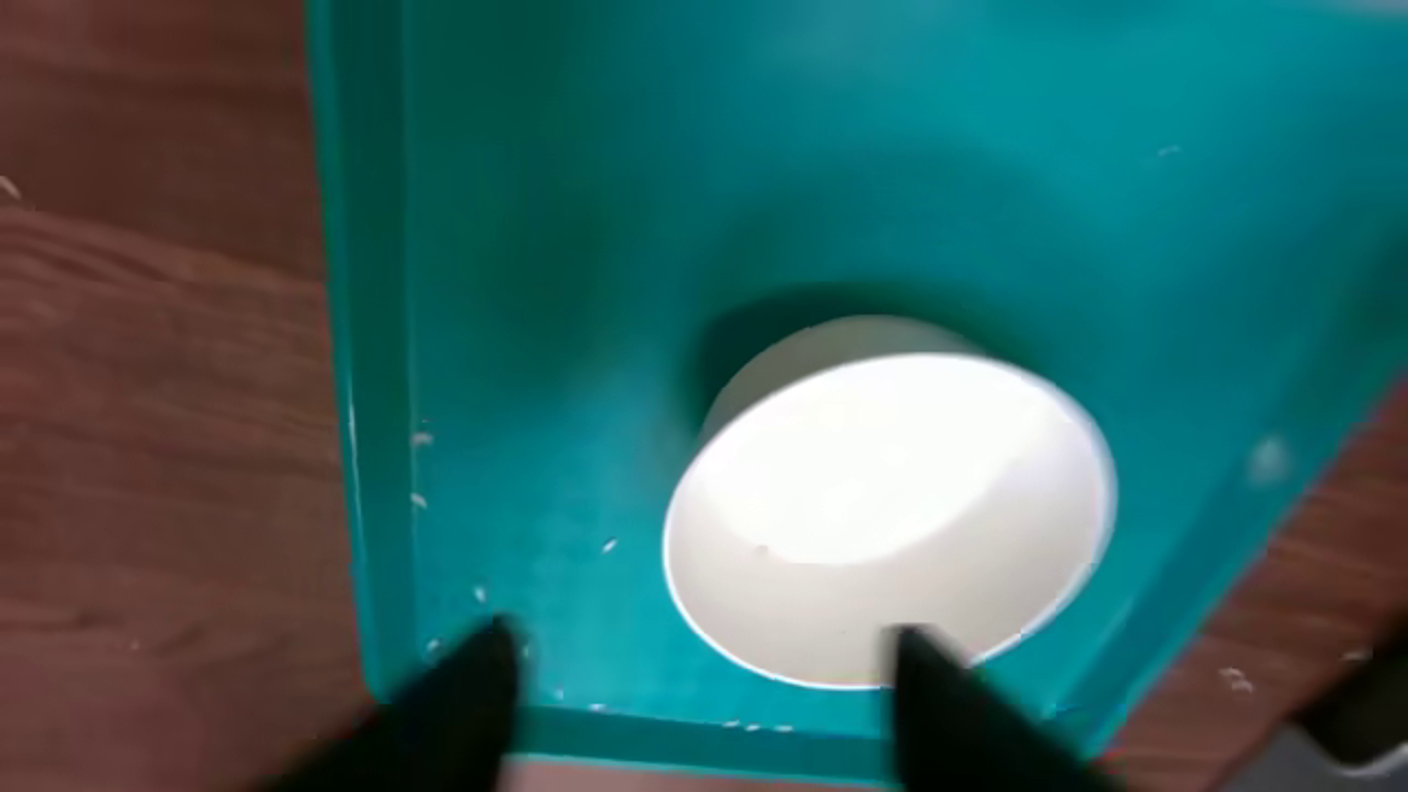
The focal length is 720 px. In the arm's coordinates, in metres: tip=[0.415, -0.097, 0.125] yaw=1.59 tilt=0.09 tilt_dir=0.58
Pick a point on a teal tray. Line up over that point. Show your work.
Teal tray: pixel (647, 179)
Where the gripper would land: (682, 290)
Error right in the picture: about -0.008 m
Error up in the picture: about 0.031 m
Picture right, in the arm's axes = (cos(yaw), sin(yaw)) = (cos(1.59), sin(1.59)) = (-0.019, 1.000)
Picture up, in the arm's axes = (-sin(yaw), cos(yaw)) = (-1.000, -0.019)
Move = error right * picture right + error up * picture up = -0.008 * (-0.019, 1.000) + 0.031 * (-1.000, -0.019) = (-0.031, -0.009) m
New position = tip + move = (0.415, -0.097) + (-0.031, -0.009) = (0.384, -0.106) m
Length of the move = sqrt((-0.031)^2 + (-0.009)^2) = 0.032 m
Lined up before moving (within 0.02 m)? 0.032 >= 0.02, so no
